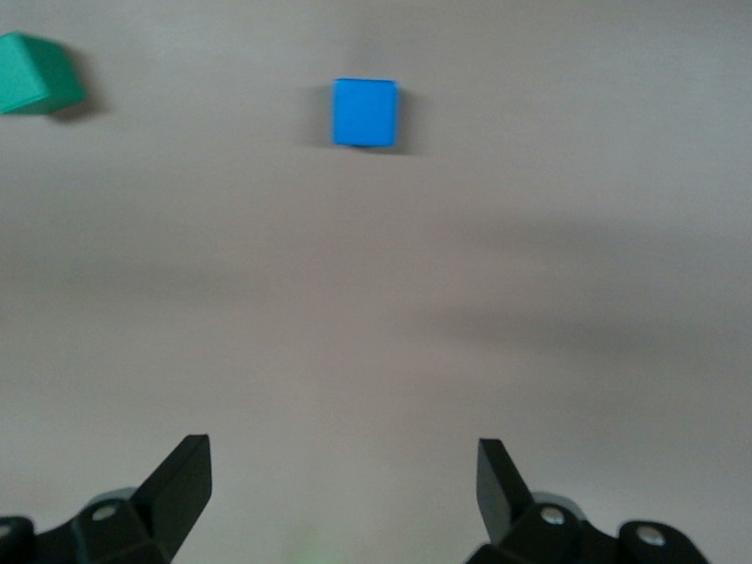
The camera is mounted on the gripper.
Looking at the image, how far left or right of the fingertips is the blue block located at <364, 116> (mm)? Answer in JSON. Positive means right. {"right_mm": 2}
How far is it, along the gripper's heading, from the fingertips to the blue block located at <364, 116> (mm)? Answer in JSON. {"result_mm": 203}
